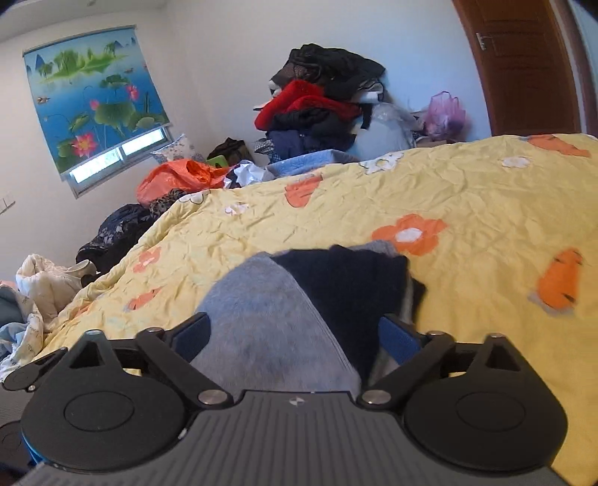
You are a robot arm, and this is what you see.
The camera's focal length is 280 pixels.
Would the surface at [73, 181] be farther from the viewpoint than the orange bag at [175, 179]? Yes
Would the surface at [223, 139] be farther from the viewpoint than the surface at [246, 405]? Yes
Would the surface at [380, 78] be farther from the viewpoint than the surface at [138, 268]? Yes
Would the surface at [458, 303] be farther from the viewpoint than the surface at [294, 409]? Yes
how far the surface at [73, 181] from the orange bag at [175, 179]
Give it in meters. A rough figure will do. 1.41 meters
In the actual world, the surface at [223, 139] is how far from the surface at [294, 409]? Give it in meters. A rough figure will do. 3.15 meters
